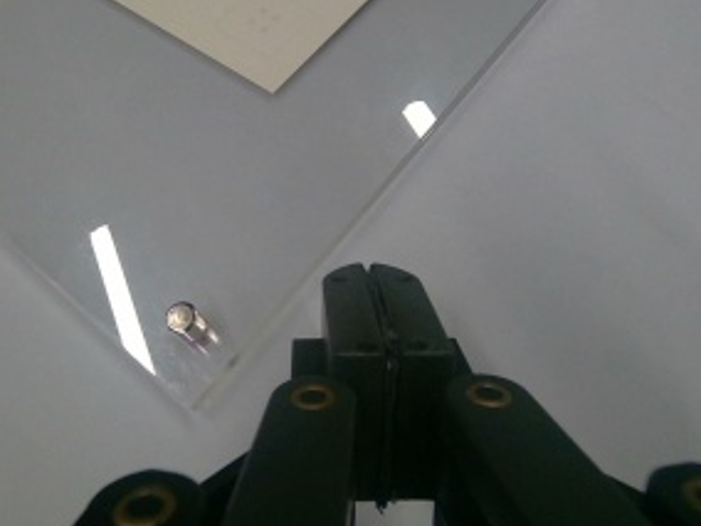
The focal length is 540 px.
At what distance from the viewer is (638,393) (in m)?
0.152

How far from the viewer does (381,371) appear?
0.078m

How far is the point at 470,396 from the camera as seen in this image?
7.2 cm

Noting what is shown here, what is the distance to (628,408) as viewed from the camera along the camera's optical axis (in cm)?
15.0

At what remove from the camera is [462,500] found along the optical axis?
0.068m

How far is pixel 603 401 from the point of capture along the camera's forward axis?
0.496 feet

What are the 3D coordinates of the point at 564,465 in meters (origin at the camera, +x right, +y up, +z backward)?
(0.023, -0.022, -0.058)

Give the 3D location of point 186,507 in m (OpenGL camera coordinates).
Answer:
(-0.017, -0.025, -0.053)

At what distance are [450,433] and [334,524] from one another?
0.079 ft

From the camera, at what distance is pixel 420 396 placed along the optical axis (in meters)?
0.079

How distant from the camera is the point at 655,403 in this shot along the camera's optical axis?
0.150 metres
